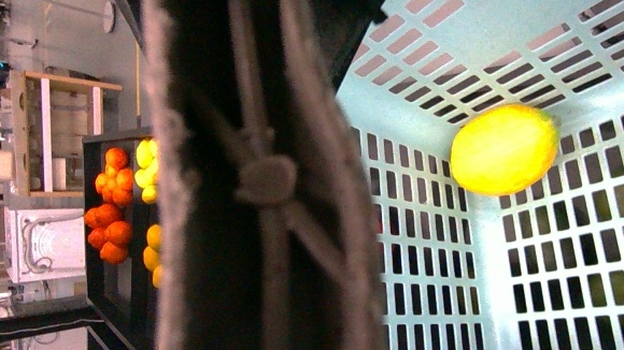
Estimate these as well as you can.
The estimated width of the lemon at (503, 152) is 7.5 centimeters.
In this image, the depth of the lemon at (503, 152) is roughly 29.9 centimeters.
